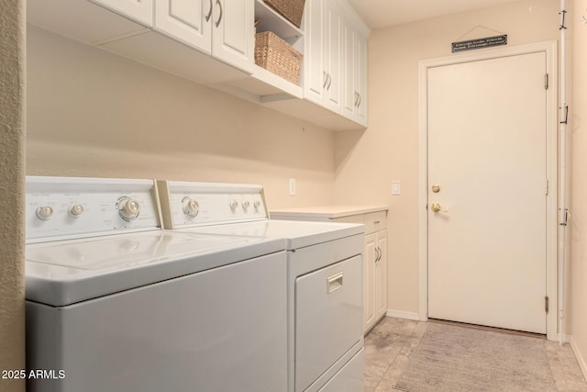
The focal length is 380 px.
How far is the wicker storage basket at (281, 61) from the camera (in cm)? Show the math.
Endpoints: (257, 32), (298, 84)
Physical span: about 33.6 cm
Apparent span = sqrt((298 - 257)^2 + (84 - 32)^2) = 66 px
Depth = focal length * physical span / apparent span = 380 * 33.6 / 66 = 193.5 cm
